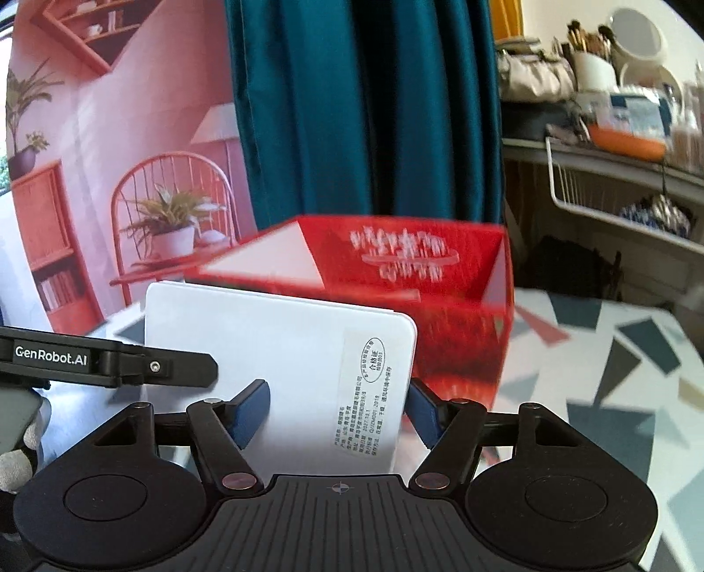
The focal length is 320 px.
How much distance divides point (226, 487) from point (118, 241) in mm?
1065

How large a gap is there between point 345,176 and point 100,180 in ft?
2.548

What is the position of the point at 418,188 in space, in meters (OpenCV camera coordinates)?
(0.136, -0.197, 0.512)

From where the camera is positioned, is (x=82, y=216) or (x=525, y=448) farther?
(x=82, y=216)

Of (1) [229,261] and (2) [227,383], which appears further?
(1) [229,261]

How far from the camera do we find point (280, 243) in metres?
0.445

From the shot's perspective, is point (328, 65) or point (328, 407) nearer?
point (328, 407)

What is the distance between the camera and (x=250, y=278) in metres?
0.272

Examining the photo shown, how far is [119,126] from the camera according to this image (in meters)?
0.717

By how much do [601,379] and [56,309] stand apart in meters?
1.310

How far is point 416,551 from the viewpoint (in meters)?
0.039

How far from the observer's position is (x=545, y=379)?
29.5 centimetres

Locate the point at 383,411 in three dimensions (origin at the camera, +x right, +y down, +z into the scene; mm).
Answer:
(18, 42, 127)

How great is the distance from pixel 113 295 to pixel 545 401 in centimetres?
113.0

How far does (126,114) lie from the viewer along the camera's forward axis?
0.712 meters

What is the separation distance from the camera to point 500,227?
0.358m

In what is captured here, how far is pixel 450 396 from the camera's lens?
0.229 m

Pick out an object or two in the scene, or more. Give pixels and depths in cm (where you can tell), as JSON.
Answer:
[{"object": "printed label", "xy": [365, 395], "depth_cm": 13.1}, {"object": "teal curtain", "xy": [365, 131], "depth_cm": 48.6}, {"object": "white wire basket", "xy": [616, 193]}]
